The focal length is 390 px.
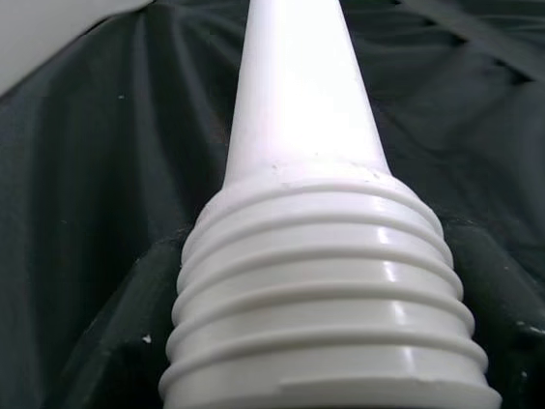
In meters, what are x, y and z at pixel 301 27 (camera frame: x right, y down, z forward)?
(0.009, -0.052, 0.112)

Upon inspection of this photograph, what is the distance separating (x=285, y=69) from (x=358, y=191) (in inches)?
1.87

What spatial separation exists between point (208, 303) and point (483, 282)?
1.77 inches

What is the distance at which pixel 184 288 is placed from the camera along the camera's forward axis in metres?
0.065

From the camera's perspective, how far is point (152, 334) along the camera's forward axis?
0.061 metres

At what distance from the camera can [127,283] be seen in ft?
0.222

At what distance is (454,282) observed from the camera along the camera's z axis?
60 millimetres

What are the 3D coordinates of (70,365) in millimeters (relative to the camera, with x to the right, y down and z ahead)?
(-30, 24, 58)

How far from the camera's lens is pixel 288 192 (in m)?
0.060

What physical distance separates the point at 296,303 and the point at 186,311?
0.018 meters

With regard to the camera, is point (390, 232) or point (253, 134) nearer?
point (390, 232)

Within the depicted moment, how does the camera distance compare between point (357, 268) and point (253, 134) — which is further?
point (253, 134)

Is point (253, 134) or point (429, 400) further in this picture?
point (253, 134)

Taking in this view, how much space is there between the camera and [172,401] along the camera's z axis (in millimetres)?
56

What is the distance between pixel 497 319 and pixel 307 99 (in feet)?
0.185

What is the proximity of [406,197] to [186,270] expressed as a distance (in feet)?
0.126

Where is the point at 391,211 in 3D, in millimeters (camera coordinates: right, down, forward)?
(19, 1, 61)

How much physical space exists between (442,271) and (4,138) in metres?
0.171

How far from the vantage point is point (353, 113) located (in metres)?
0.089

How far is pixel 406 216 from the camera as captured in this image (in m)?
0.062

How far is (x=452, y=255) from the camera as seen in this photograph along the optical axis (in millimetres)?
70
